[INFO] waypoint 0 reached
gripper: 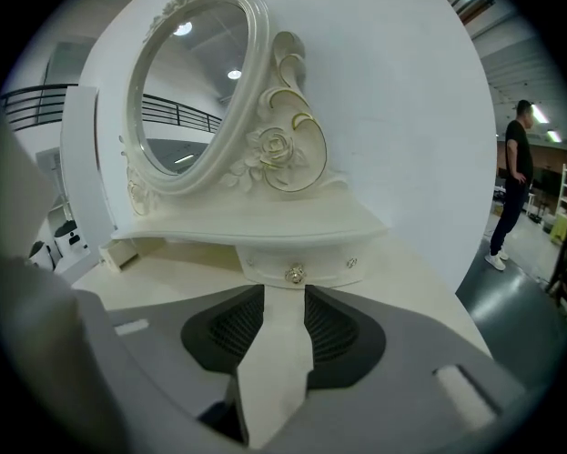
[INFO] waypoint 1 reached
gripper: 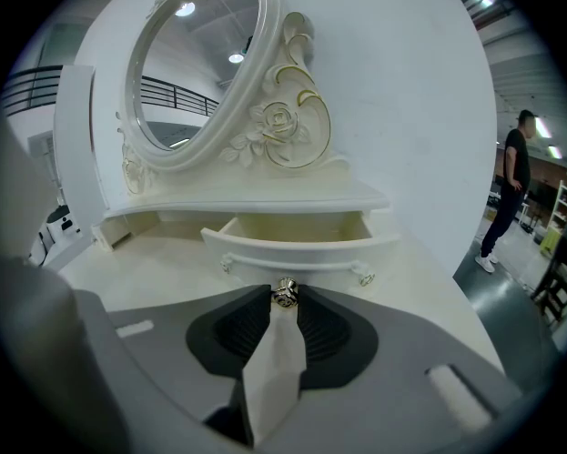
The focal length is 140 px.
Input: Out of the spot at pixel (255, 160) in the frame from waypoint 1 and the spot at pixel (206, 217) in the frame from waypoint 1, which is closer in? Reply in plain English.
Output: It's the spot at pixel (255, 160) in the frame from waypoint 1.
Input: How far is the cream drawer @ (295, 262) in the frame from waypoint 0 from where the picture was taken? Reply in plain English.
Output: It's about 16 centimeters away.
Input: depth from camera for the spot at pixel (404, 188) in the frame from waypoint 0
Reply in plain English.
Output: It's roughly 22 centimeters from the lens.
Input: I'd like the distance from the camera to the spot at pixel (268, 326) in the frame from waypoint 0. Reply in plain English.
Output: Maybe 14 centimeters.
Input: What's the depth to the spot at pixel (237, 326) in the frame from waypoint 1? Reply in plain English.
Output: It's about 7 centimeters away.
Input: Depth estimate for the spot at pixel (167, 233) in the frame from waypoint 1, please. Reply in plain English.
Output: Roughly 29 centimeters.
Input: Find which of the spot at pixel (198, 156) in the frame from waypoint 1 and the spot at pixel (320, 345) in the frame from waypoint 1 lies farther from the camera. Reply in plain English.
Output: The spot at pixel (198, 156) in the frame from waypoint 1.
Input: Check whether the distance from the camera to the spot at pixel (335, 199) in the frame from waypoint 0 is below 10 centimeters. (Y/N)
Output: N.
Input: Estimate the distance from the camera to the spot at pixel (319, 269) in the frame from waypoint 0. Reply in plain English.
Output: I'd say 16 centimeters.
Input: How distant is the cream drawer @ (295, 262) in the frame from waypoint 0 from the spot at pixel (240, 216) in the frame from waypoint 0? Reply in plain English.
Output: Somewhere around 12 centimeters.
